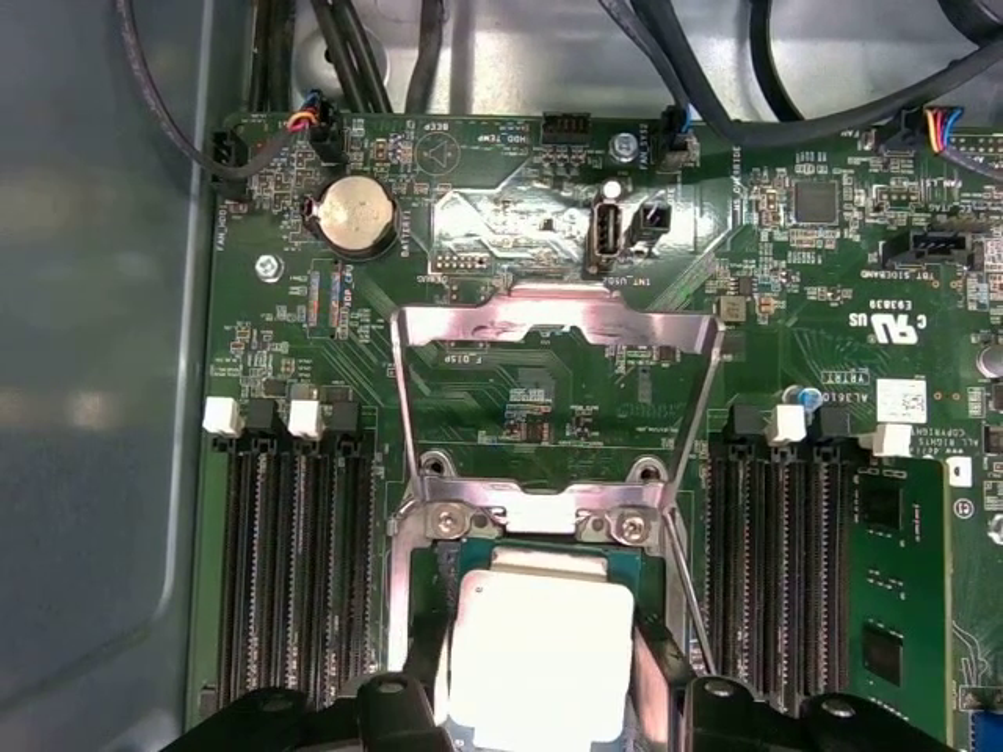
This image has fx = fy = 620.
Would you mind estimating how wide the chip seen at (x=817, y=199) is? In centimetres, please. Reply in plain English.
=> 1.2 centimeters or so.
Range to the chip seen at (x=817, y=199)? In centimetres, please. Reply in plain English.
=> Looks like 16.5 centimeters.
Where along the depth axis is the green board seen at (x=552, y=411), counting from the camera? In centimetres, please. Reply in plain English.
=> Estimated at 16.3 centimeters.
